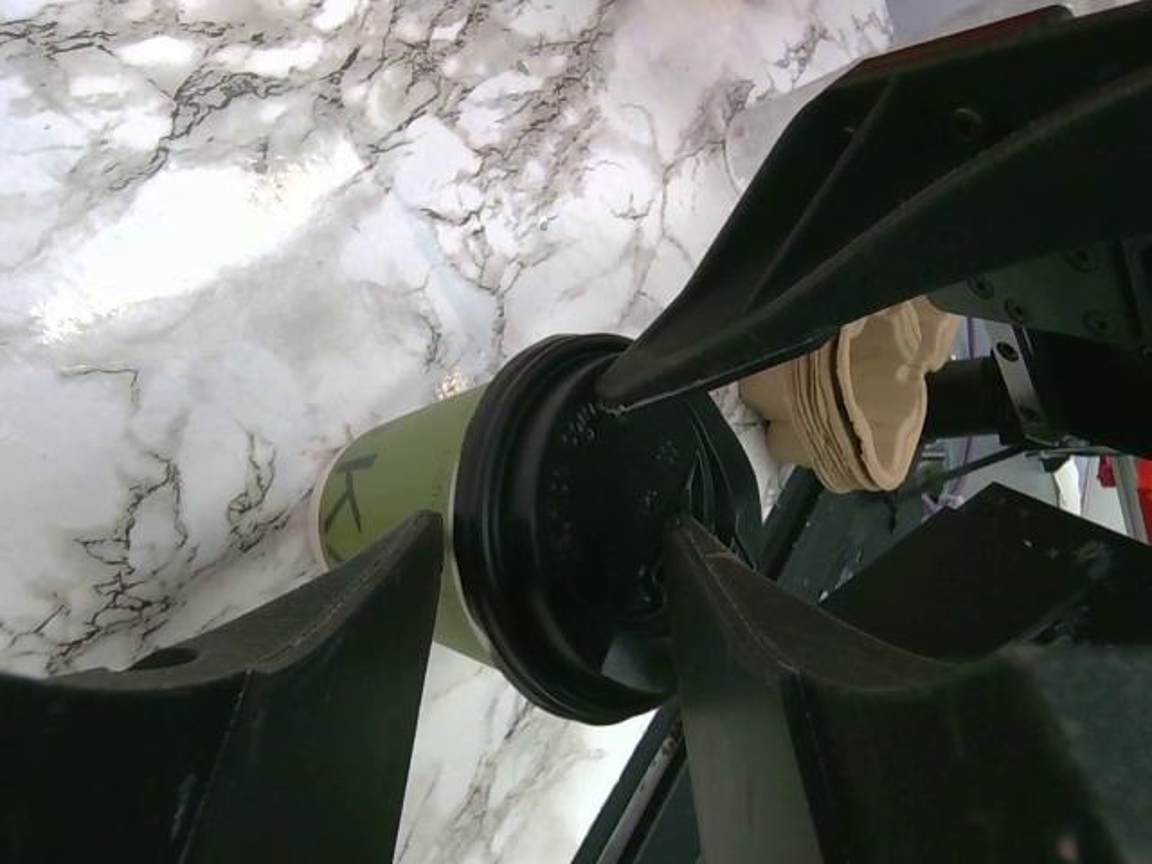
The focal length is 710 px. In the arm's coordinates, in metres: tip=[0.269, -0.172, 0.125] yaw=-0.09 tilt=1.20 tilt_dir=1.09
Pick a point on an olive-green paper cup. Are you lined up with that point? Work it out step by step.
Olive-green paper cup: pixel (382, 501)
Spot straight below the gripper: (550, 529)
Gap right in the image ≈ -0.008 m
Gap up in the image ≈ 0.009 m
Image right, in the arm's axes = (cos(yaw), sin(yaw)) = (cos(-0.09), sin(-0.09)) = (0.996, -0.090)
Image up, in the arm's axes = (-sin(yaw), cos(yaw)) = (0.090, 0.996)
Move = gap right × image right + gap up × image up = -0.008 × (0.996, -0.090) + 0.009 × (0.090, 0.996) = (-0.007, 0.010) m
Goal = tip + move = (0.269, -0.172) + (-0.007, 0.010) = (0.262, -0.162) m
Length of the move = √((-0.007)² + 0.010²) = 0.012 m
Lined up (within 0.02 m)? 0.012 < 0.02, so yes
